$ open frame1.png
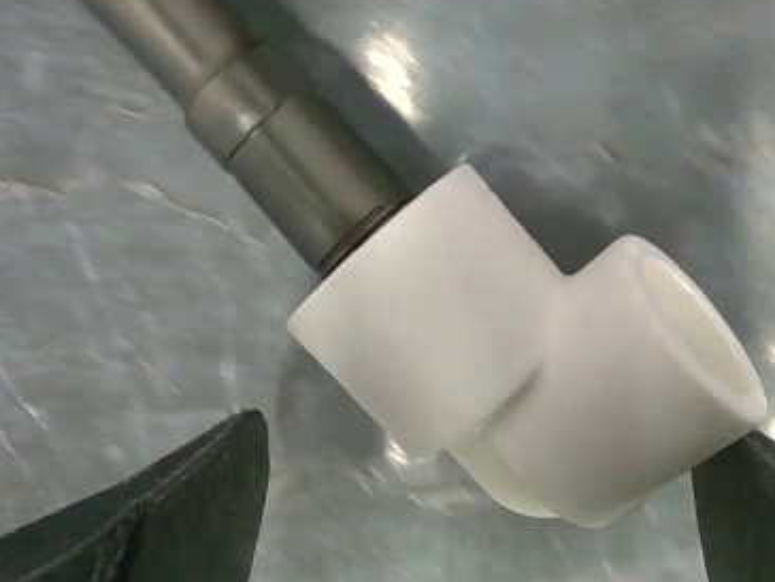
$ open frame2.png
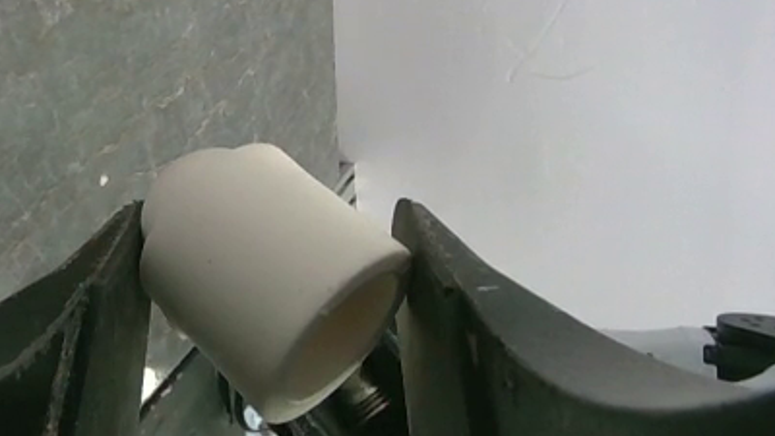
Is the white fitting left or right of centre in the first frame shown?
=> right
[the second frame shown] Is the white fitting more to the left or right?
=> left
